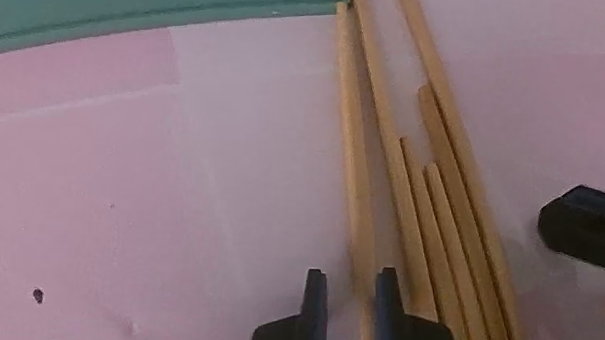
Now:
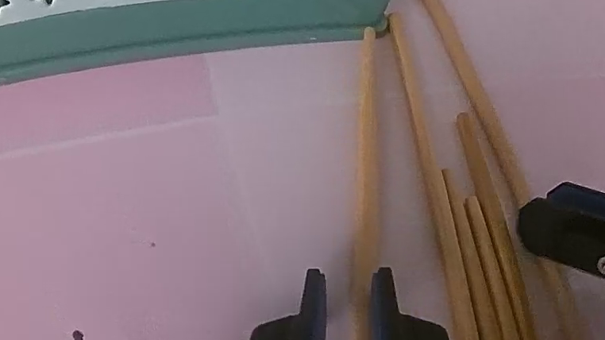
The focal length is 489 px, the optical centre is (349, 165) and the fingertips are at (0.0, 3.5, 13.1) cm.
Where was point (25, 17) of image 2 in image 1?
out of view
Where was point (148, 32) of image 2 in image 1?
[115, 5]
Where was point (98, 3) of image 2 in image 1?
out of view
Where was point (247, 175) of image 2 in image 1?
[209, 142]
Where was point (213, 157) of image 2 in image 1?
[176, 125]
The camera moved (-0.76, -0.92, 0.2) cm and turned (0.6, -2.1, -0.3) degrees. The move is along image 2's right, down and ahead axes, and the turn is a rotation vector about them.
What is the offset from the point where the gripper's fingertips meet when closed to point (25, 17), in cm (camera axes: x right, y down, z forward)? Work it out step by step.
Same point in image 1: out of view, so can't triangulate
Depth by eye: about 12.3 cm
Right of the camera: about -10.1 cm
Down from the camera: about -4.6 cm
Offset = (right, down, depth) - fingertips = (-10.1, -4.6, 12.3) - (0.0, 3.5, 13.1) = (-10.1, -8.1, -0.8) cm
Between the fingers? no
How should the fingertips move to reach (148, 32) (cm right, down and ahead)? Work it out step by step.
Same point in image 1: (115, 5)
Lens distortion: too large to triangulate
Depth by eye: about 15.0 cm
Right of the camera: about -6.8 cm
Down from the camera: about -4.5 cm
Offset = (right, down, depth) - fingertips = (-6.8, -4.5, 15.0) - (0.0, 3.5, 13.1) = (-6.8, -8.0, 1.9) cm
Between the fingers? no
